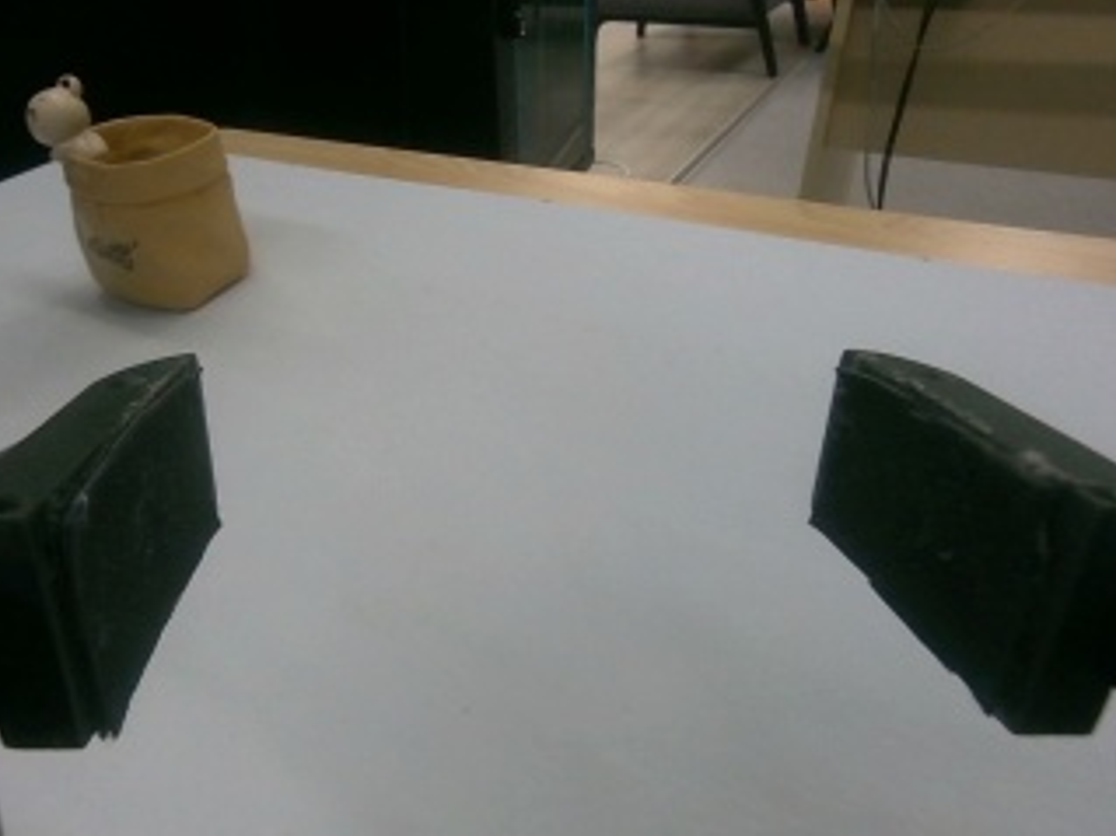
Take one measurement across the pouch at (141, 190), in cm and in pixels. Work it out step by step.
Physical span ≈ 8.0 cm
Edge pixels: (75, 218), (226, 155)
Span in the image = sqrt((226 - 75)^2 + (218 - 155)^2) = 164 px
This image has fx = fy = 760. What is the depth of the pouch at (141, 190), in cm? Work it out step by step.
Distance = focal length * physical span / span in the image = 760 * 8.0 / 164 = 37.1 cm
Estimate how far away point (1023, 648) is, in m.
0.068
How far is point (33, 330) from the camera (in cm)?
38.0
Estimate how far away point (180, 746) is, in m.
0.195
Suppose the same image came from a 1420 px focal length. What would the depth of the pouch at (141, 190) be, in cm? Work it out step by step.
Distance = focal length * physical span / span in the image = 1420 * 8.0 / 164 = 69.3 cm
